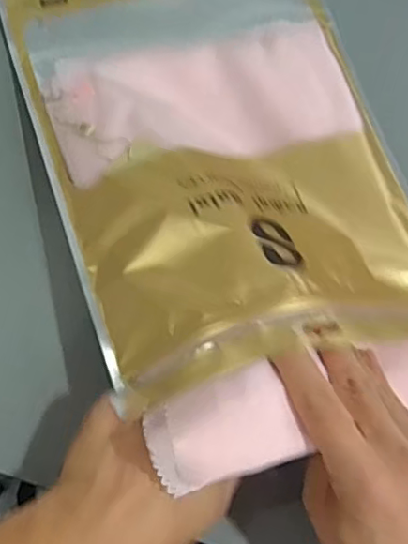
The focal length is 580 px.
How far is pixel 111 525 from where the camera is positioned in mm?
279

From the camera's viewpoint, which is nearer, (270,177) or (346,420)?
(346,420)

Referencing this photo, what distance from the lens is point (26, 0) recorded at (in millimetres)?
447

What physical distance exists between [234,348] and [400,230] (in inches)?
6.27

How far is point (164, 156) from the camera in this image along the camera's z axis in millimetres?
374

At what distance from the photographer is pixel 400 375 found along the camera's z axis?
36.0 centimetres

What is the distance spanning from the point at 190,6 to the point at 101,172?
0.171m

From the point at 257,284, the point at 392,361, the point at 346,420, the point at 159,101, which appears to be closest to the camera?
the point at 346,420

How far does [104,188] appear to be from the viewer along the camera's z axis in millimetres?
373

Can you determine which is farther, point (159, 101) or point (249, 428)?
point (159, 101)

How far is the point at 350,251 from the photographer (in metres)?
0.370

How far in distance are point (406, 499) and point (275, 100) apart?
0.276 meters

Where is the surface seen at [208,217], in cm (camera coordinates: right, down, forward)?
(0.3, -3.2, 34.2)

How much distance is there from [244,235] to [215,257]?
22 millimetres

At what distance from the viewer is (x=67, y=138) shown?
393 mm

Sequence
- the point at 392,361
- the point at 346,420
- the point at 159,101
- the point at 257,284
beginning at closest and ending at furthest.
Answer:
1. the point at 346,420
2. the point at 257,284
3. the point at 392,361
4. the point at 159,101

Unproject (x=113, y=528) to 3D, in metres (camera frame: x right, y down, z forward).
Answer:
(-0.044, 0.126, 0.279)

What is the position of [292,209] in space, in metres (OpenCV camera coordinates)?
(0.058, -0.041, 0.380)

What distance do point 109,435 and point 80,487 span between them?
29 millimetres

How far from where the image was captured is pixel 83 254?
0.359 m

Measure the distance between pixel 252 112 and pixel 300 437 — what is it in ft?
0.764

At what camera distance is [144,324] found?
327mm

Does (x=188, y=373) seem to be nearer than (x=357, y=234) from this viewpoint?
Yes
